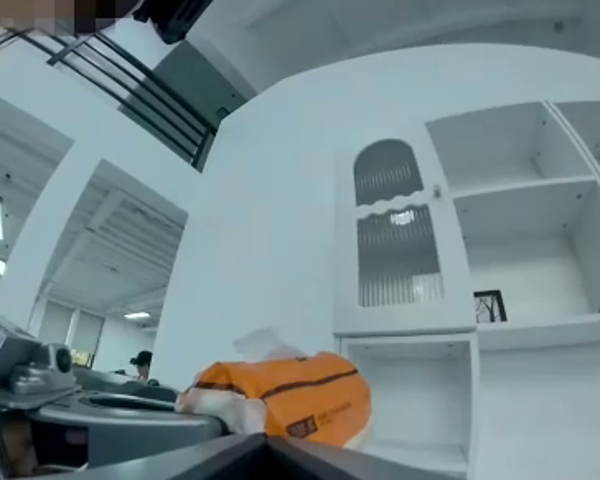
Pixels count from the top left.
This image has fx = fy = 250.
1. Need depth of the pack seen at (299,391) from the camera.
about 0.14 metres
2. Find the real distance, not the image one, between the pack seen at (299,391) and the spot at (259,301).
about 0.93 metres
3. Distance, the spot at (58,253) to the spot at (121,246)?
about 1.16 metres
